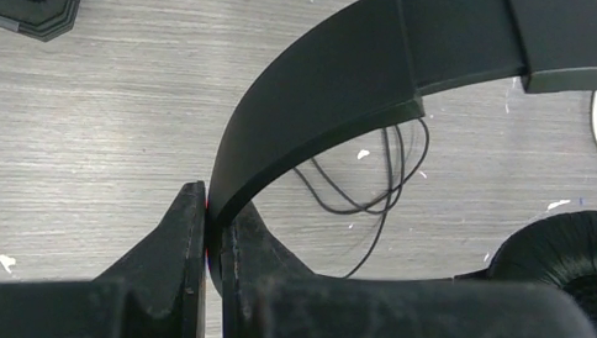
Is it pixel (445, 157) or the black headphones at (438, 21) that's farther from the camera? Pixel (445, 157)
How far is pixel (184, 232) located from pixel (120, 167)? About 27.9cm
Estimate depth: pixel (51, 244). About 35.9cm
